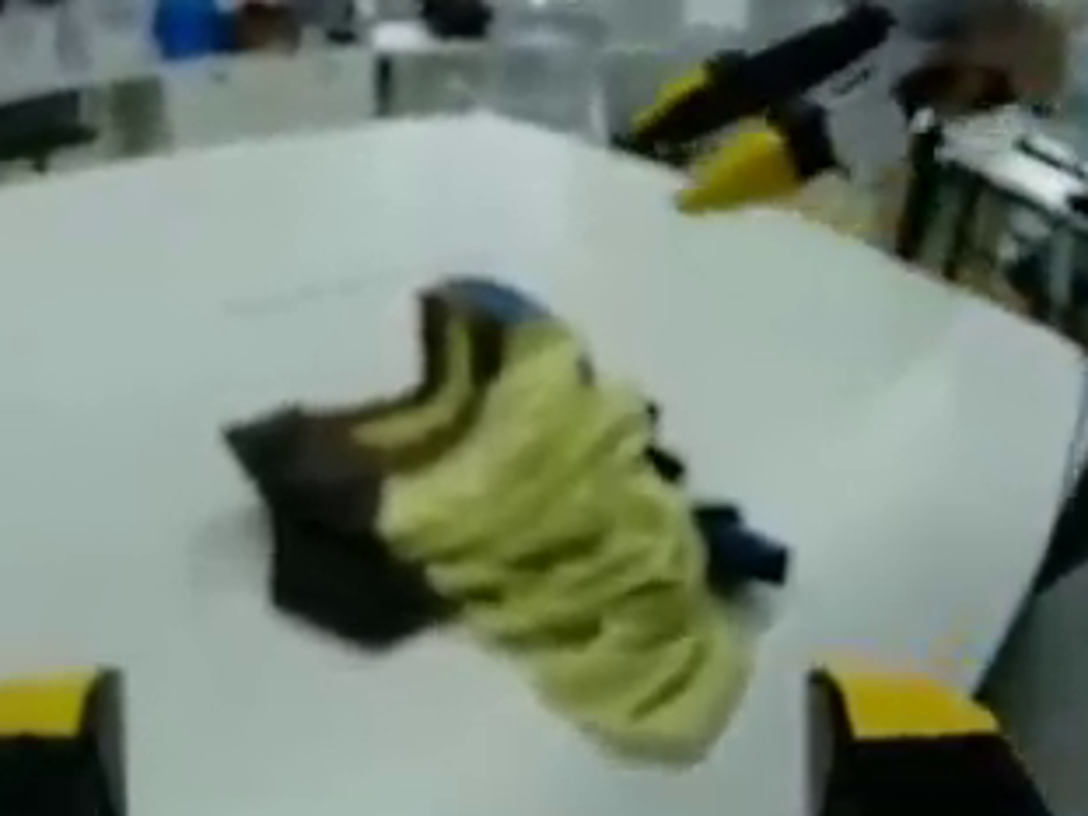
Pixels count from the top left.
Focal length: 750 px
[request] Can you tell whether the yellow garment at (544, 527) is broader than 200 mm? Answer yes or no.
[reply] No
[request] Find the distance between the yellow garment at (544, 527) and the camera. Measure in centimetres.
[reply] ~33.4 cm
